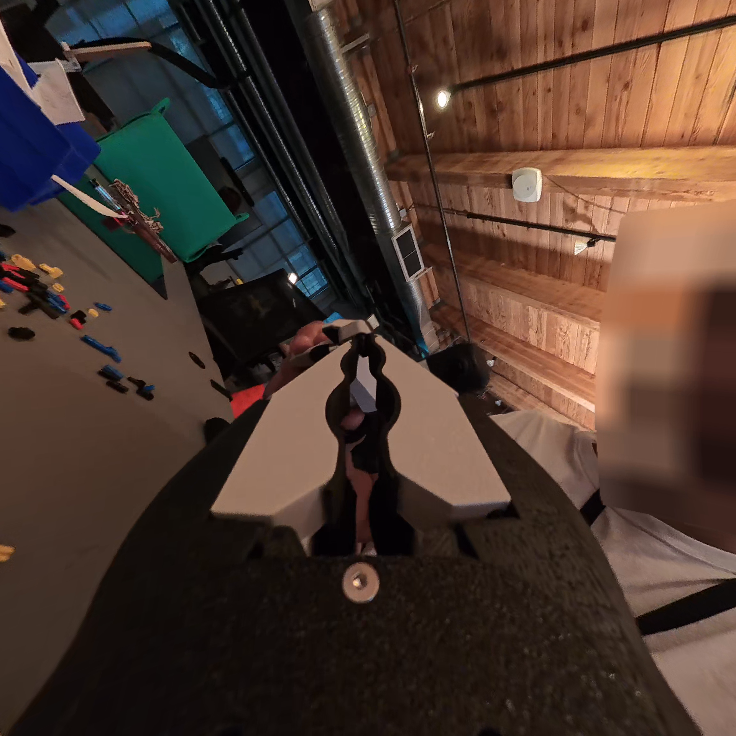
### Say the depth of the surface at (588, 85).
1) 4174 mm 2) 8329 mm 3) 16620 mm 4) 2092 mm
4) 2092 mm

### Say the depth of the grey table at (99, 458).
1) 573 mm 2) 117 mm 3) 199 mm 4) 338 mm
3) 199 mm

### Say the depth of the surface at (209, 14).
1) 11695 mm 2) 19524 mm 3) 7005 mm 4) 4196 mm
4) 4196 mm

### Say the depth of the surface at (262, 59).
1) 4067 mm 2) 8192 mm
1) 4067 mm

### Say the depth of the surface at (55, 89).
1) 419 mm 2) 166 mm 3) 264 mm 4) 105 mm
3) 264 mm

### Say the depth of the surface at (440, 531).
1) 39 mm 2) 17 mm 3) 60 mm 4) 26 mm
3) 60 mm

